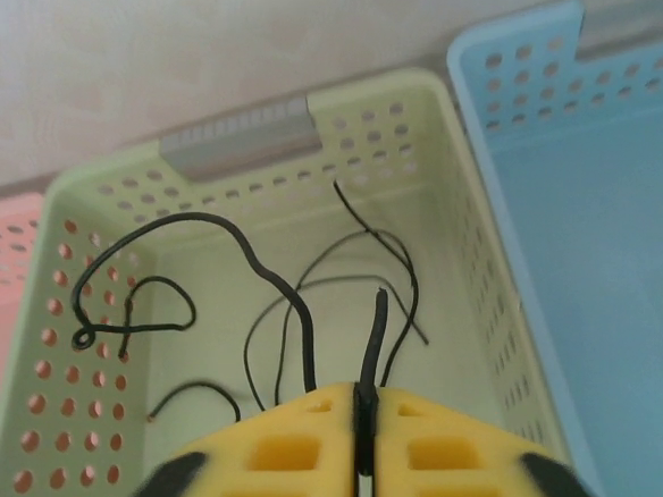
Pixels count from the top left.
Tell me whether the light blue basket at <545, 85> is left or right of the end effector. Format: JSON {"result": "right"}
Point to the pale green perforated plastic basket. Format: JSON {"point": [477, 187]}
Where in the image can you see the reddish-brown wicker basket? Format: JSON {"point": null}
